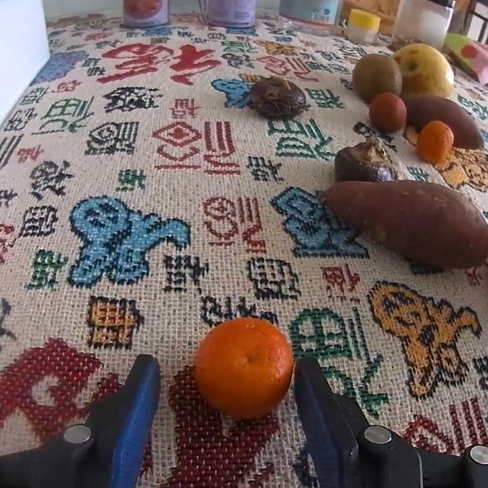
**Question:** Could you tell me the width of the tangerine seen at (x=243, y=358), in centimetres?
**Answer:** 3.0 centimetres or so.

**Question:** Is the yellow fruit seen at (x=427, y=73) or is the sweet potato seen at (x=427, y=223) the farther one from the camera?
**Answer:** Probably the yellow fruit.

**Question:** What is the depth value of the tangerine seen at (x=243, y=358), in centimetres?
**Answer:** It's roughly 10.6 centimetres from the lens.

